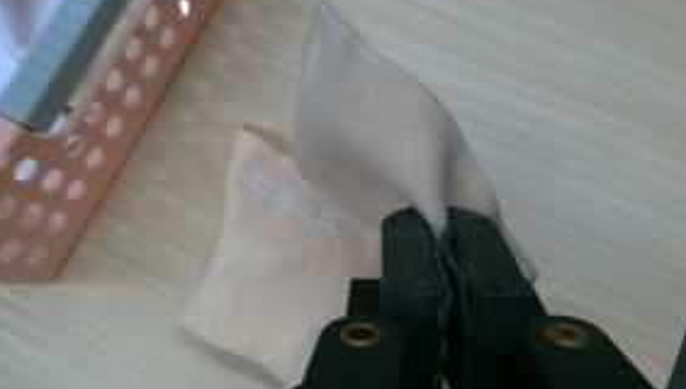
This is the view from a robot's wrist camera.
Query: Which one is closer to the lens, the surface at x=8, y=151 or the desk at x=604, y=74, in this image?
Result: The surface at x=8, y=151.
Query: the depth at the surface at x=27, y=327? I need it in m. Round it.
Result: 0.24 m.
Query: The surface at x=285, y=346 closer than 0.09 m to the lens? Yes or no?
Result: No.
Query: Tell me the distance from the viewpoint to the surface at x=480, y=144. I need it in m. Round it.
Result: 0.23 m.
